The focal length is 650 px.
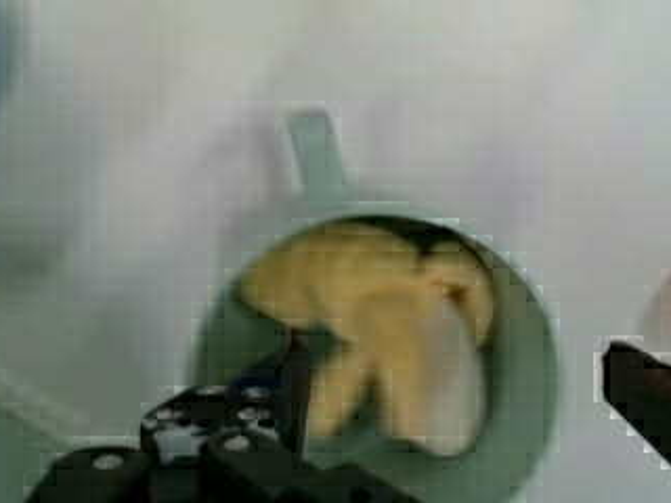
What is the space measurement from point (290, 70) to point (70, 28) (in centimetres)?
10.3

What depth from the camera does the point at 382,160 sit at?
27.6 cm

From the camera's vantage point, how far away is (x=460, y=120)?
27.5 cm

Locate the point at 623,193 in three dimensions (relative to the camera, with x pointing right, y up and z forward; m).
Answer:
(0.118, 0.024, 0.268)

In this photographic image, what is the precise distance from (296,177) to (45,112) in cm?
11.8

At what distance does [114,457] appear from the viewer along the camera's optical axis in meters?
0.097

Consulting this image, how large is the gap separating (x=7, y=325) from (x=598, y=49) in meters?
0.279

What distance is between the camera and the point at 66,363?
0.908 feet

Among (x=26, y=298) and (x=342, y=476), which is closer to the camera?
(x=342, y=476)

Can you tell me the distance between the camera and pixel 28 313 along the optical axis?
280mm

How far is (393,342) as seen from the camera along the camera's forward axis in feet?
0.812

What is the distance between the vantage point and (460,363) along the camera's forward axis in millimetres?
245

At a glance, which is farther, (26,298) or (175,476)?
(26,298)

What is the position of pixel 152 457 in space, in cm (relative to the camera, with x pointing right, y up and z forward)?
(-2.9, -3.2, 10.2)

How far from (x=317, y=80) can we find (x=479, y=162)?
78mm

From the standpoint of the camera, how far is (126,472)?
3.67 inches

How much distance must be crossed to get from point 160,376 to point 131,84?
0.424 feet

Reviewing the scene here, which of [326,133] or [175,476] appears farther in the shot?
[326,133]

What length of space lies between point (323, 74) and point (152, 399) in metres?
0.158

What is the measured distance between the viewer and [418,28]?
0.915ft

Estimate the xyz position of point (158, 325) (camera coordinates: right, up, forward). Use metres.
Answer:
(-0.076, -0.032, 0.278)
